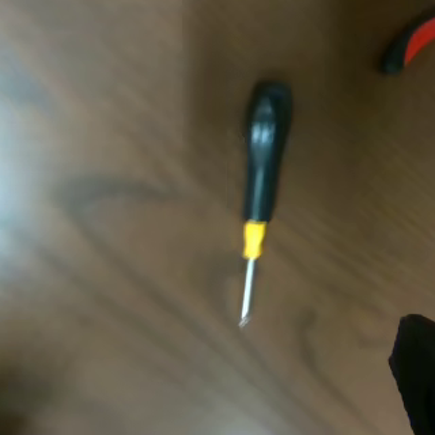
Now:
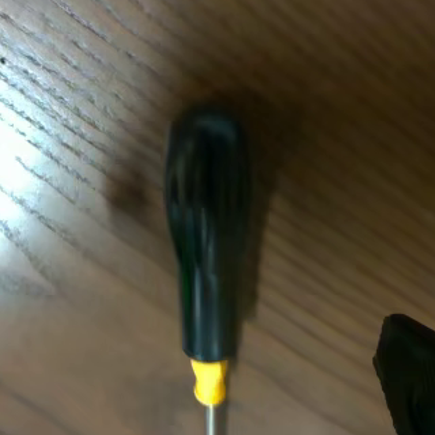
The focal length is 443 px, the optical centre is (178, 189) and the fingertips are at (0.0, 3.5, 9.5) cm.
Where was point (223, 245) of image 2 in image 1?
[273, 150]
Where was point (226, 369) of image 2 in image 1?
[264, 232]
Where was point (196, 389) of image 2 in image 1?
[247, 246]
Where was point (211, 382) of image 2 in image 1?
[256, 240]
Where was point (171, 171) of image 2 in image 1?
[253, 114]
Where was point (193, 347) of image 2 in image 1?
[251, 211]
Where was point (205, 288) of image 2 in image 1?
[264, 177]
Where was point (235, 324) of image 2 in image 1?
[273, 201]
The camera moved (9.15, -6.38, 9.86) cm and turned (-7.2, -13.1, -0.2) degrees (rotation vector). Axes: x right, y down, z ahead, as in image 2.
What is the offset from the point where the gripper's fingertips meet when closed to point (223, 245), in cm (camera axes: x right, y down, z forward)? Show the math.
Match in image 1: (273, 150)
Lens distortion: small
With the camera's turn undone = (273, 150) rotated by (7.2, 13.1, 0.2) degrees = (390, 88)
Shift in x = 390 - 223 = 167 px
Pixels from centre = 390 - 178 = 212 px
Depth = (focal length * move right - pixels from centre * move ahead) / shift = (443 * 9.15 - 212 * 9.86) / 167 = (4053.45 - 2090.32) / 167 = 1963.13 / 167 = 11.8 cm
Right of the camera = (x - centre x) * depth / focal length = (223 - 178) * 11.8 / 443 = 1.2 cm
Down from the camera = (y - centre y) * depth / focal length = (245 - 189) * 11.8 / 443 = 1.5 cm
Offset = (right, down, depth) - fingertips = (1.2, 1.5, 11.8) - (0.0, 3.5, 9.5) = (1.2, -2.0, 2.3) cm
Between the fingers? no
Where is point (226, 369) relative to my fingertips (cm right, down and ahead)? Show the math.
Match in image 1: (264, 232)
Lens distortion: small
With the camera's turn undone = (264, 232) rotated by (7.2, 13.1, 0.2) degrees = (375, 178)
Shift in y = 178 - 369 = -191 px
Pixels from centre = 178 - 189 = -11 px
Depth = (focal length * move down - pixels from centre * move ahead) / shift = (443 * (-6.38) - (-11) * 9.86) / (-191) = (-2826.34 - (-108.46)) / (-191) = -2717.88 / (-191) = 14.2 cm
Right of the camera = (x - centre x) * depth / focal length = (226 - 178) * 14.2 / 443 = 1.5 cm
Down from the camera = (y - centre y) * depth / focal length = (369 - 189) * 14.2 / 443 = 5.8 cm
Offset = (right, down, depth) - fingertips = (1.5, 5.8, 14.2) - (0.0, 3.5, 9.5) = (1.5, 2.3, 4.7) cm
Between the fingers? no
